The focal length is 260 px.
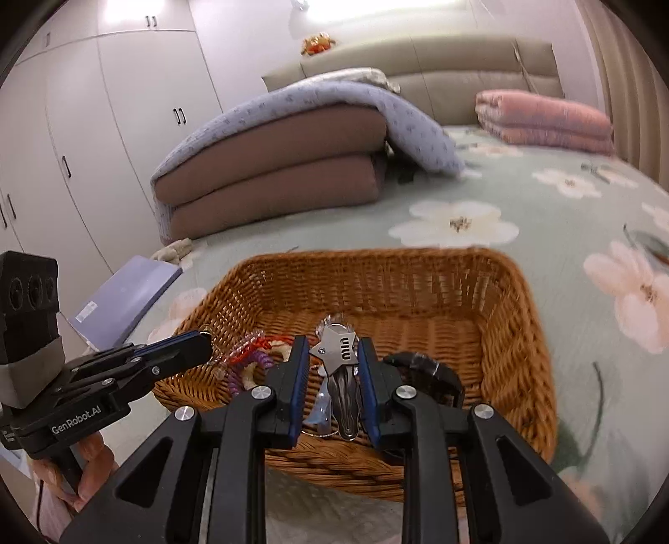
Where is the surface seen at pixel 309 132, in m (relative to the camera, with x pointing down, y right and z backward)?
(-0.295, -0.049, -0.455)

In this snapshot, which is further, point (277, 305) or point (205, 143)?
point (205, 143)

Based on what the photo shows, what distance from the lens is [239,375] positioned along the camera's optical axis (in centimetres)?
20.0

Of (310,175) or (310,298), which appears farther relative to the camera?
(310,175)

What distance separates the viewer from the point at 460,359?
177mm

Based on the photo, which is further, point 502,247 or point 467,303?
point 502,247

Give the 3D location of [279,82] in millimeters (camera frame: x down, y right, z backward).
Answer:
(-1260, -347, -1267)

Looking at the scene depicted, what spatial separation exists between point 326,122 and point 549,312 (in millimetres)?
484

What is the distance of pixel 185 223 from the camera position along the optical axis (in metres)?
0.622

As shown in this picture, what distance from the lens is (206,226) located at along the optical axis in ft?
2.005

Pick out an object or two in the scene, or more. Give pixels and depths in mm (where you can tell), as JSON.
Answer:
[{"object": "silver star-headed hair clip", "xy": [341, 377], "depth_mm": 112}, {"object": "floral bedspread", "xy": [544, 218], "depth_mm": 303}, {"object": "open wicker basket", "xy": [514, 335], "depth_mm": 135}, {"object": "black band", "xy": [427, 366]}]

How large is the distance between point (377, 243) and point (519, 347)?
266 mm

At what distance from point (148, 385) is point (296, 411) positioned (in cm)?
9.5

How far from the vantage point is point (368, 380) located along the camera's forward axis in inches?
3.55

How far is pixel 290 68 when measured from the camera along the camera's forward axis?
1.206 meters

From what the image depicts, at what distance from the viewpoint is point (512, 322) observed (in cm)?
14.2

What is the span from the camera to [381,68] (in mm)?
1082

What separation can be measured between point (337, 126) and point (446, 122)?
113.1cm
